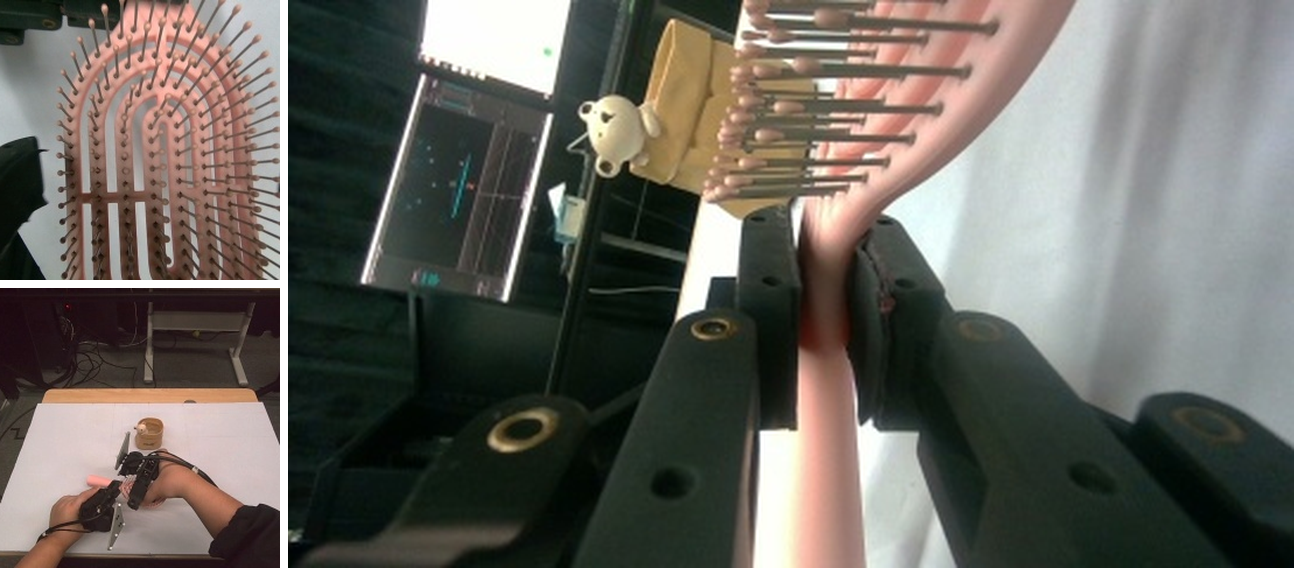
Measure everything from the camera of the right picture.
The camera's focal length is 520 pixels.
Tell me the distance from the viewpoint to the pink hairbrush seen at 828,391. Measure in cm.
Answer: Around 10.3 centimeters.
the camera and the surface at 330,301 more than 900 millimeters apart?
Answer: Yes.
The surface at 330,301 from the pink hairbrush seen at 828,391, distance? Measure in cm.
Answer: Around 210.1 centimeters.
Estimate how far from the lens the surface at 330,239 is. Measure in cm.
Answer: Around 159.1 centimeters.
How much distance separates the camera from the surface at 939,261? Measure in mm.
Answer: Around 155 millimeters.
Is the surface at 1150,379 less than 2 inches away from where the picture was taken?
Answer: No.
